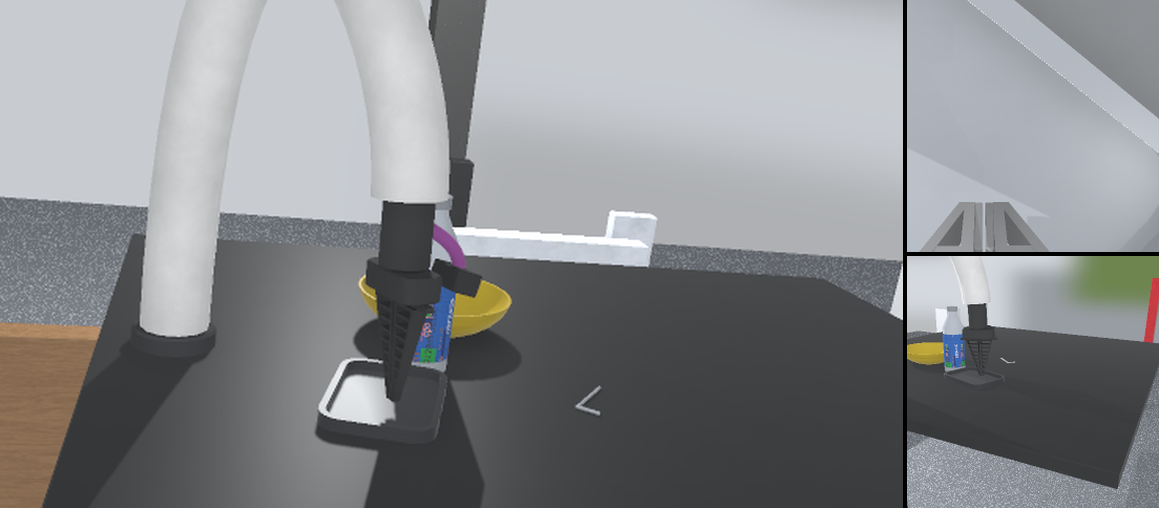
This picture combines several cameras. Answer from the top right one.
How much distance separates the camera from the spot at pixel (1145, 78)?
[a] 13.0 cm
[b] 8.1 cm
[a]
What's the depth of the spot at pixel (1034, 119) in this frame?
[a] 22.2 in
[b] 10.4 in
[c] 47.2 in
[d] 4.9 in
[d]
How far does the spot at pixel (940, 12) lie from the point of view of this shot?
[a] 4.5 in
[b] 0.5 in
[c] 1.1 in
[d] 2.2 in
[a]
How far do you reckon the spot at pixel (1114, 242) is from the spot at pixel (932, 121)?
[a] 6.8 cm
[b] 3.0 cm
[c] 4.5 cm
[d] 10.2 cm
[a]
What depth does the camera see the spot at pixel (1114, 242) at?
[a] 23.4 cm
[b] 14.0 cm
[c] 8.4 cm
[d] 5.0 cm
[b]
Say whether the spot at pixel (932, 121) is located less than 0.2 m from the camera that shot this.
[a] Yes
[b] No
[a]
